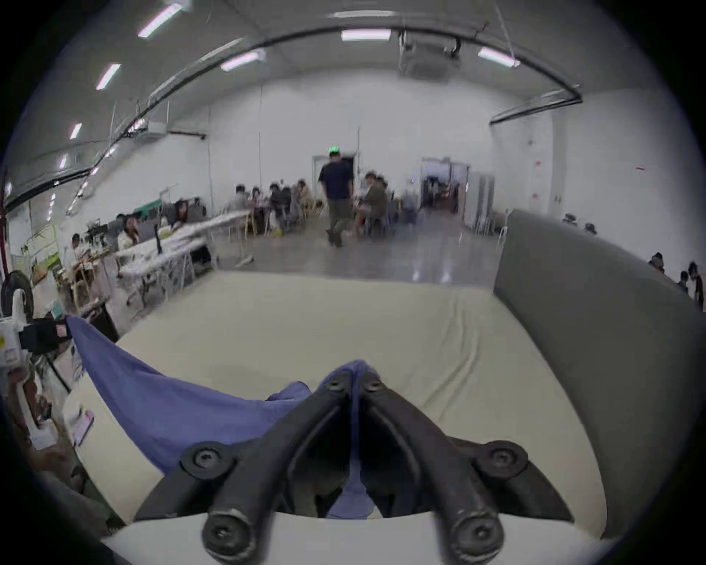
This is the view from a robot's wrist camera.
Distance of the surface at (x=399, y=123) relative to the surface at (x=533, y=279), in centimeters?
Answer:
About 679.4 centimeters
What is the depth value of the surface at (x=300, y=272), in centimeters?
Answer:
About 289.6 centimeters
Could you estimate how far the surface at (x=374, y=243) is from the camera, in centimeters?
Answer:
About 408.3 centimeters
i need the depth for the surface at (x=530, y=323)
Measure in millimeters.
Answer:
About 714 millimeters
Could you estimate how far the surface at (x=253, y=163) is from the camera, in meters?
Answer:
About 6.186 meters
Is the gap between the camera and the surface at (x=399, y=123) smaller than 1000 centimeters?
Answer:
Yes
